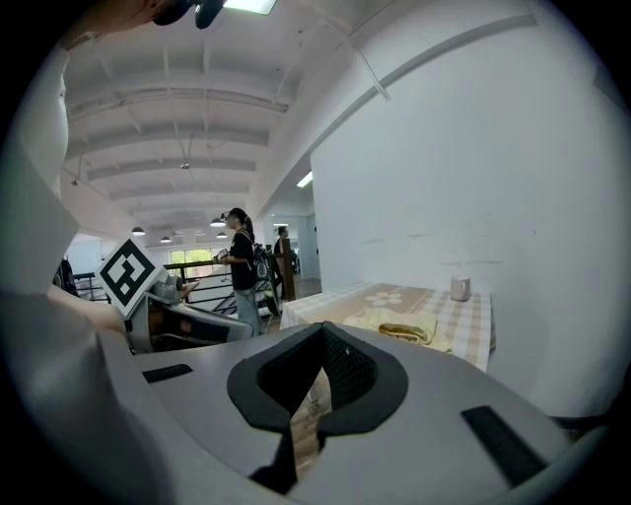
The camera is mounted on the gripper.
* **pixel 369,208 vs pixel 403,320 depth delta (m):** 0.594
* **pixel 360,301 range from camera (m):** 0.677
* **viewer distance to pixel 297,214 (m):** 5.088
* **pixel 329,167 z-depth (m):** 1.288
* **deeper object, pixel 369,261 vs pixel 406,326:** pixel 369,261
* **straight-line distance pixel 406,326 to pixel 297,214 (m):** 5.102
